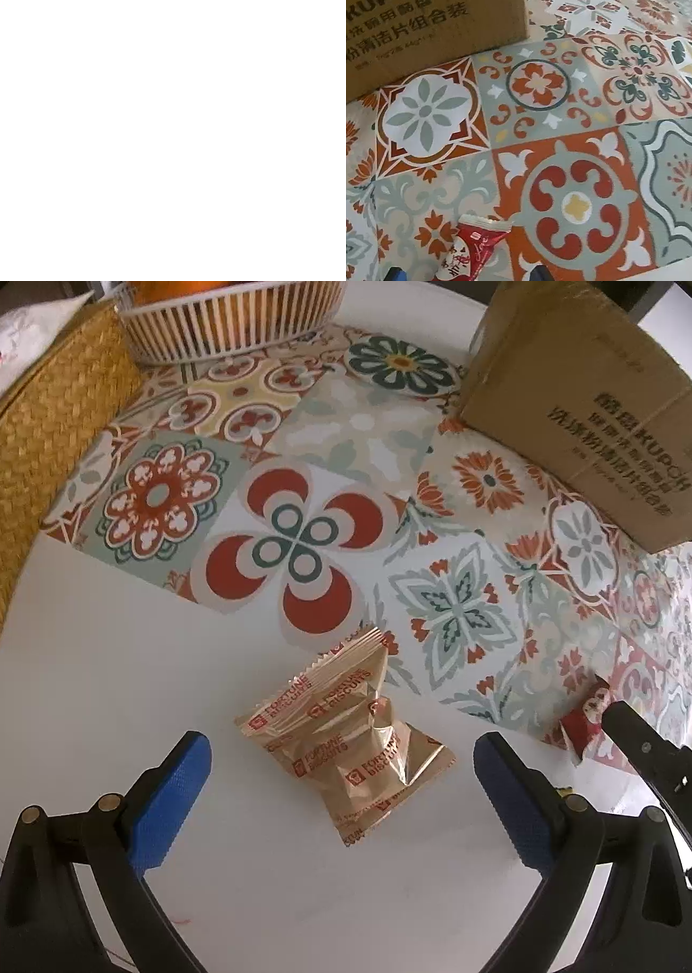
true distance the small red candy wrapper at (x=463, y=266) to the cardboard box at (x=389, y=3): 7.1 in
the spot at pixel (x=388, y=79)–the spot at pixel (x=495, y=67) distance: 3.8 in
viewer distance to the small red candy wrapper at (x=463, y=266): 4.9 in
closest between the cardboard box at (x=389, y=3) and the spot at pixel (x=587, y=18): the cardboard box at (x=389, y=3)
